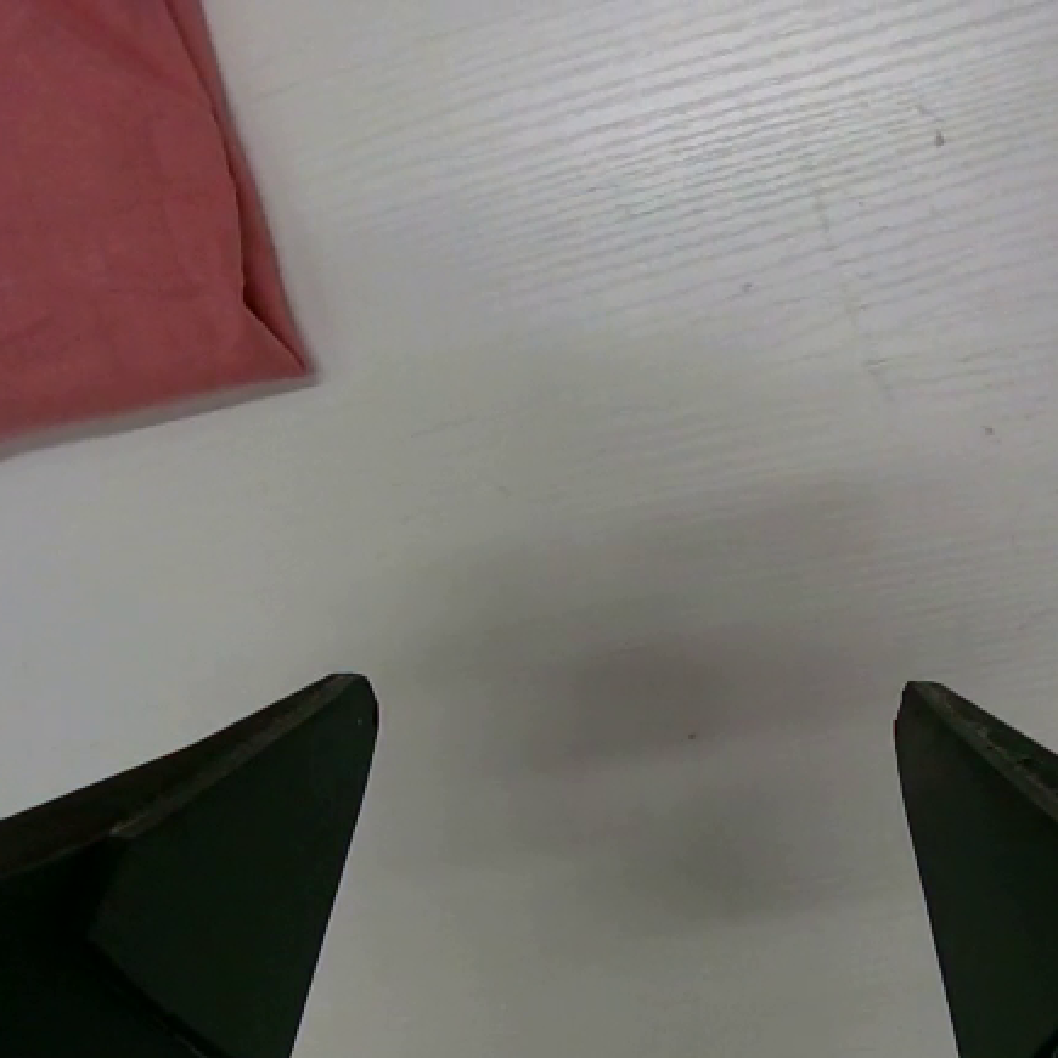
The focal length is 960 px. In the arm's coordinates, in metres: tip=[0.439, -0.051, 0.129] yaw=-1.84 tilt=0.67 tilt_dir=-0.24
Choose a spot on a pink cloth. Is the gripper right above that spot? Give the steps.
Pink cloth: pixel (91, 278)
Spot straight below the gripper: (660, 563)
Offset right in the image ≈ -0.134 m
Offset up in the image ≈ 0.074 m
Image right, in the arm's axes = (cos(yaw), sin(yaw)) = (cos(-1.84), sin(-1.84)) = (-0.266, -0.964)
Image up, in the arm's axes = (-sin(yaw), cos(yaw)) = (0.964, -0.266)
Move = offset right × image right + offset up × image up = -0.134 × (-0.266, -0.964) + 0.074 × (0.964, -0.266) = (0.107, 0.109) m
New position = tip + move = (0.439, -0.051) + (0.107, 0.109) = (0.546, 0.058) m
Length of the move = √(0.107² + 0.109²) = 0.153 m
Lined up (within 0.02 m)? 0.153 ≥ 0.02, so no
